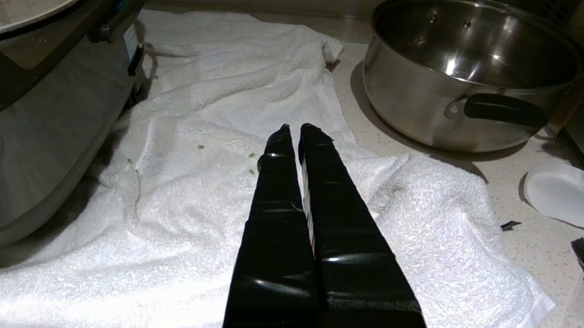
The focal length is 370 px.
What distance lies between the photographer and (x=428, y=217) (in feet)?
1.028

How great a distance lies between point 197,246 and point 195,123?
0.562 ft

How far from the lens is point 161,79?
0.515m

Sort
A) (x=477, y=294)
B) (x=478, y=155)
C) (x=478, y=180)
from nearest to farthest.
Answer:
(x=477, y=294) → (x=478, y=180) → (x=478, y=155)

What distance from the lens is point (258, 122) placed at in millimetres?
478

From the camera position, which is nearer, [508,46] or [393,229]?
[393,229]

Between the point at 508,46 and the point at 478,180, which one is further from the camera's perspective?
the point at 508,46

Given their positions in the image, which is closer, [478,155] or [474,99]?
[474,99]

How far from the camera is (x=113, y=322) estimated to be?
11.52 inches

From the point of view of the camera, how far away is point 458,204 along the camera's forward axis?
32.7cm

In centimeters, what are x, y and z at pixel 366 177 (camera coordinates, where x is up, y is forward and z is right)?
(-1.4, 37.6, 7.4)

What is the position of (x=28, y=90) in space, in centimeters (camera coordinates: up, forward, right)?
(5.3, 25.2, -18.9)

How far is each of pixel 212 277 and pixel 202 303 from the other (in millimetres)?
24

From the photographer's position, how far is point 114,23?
0.347 metres

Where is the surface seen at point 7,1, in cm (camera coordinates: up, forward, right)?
(20.1, 43.1, -35.3)

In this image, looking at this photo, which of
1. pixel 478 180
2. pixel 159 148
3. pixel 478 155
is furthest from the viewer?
pixel 478 155

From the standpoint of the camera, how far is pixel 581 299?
358 millimetres

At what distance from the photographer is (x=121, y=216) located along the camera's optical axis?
0.354 metres

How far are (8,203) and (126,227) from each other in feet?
0.332

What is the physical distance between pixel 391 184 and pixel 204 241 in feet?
0.598

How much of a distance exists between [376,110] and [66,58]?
367 millimetres

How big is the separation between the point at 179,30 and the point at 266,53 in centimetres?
16.6

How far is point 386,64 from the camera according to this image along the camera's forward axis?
447mm
